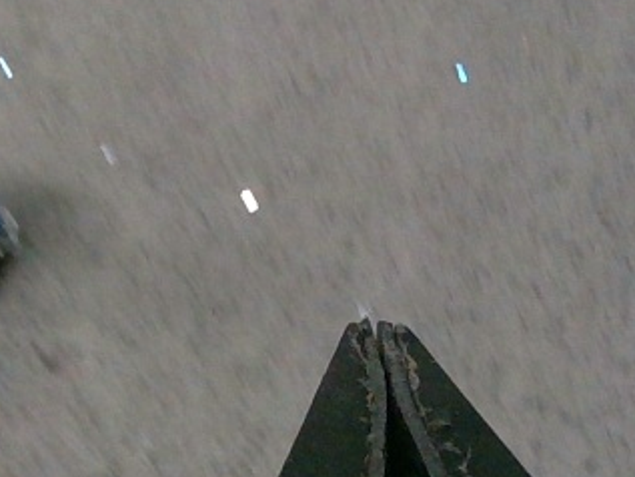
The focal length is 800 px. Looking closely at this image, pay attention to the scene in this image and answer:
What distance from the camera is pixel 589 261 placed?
0.25 metres

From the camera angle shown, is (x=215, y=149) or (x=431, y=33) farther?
(x=431, y=33)

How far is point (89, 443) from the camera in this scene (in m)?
0.21

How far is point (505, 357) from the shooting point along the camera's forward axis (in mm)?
228

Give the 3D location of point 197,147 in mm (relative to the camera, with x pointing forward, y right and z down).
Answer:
(284, -43, -33)

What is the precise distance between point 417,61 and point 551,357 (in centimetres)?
13.5

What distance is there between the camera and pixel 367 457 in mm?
76

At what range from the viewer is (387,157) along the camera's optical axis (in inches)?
10.98

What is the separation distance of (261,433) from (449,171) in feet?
0.37

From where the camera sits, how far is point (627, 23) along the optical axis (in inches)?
12.77

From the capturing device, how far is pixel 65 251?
254 millimetres

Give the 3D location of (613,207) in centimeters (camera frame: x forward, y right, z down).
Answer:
(26.2, 9.6, -1.0)

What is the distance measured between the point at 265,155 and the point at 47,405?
0.366 ft

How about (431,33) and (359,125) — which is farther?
(431,33)

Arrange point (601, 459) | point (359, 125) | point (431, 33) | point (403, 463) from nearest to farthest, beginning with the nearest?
1. point (403, 463)
2. point (601, 459)
3. point (359, 125)
4. point (431, 33)

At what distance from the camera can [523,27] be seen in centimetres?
32.4

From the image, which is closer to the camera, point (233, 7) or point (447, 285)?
point (447, 285)

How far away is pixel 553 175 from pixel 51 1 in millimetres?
228

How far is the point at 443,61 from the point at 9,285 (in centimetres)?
18.1

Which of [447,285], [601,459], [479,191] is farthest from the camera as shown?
[479,191]

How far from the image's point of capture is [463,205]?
0.866 feet

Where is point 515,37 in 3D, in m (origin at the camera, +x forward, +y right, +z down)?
(0.320, 0.080, -0.082)
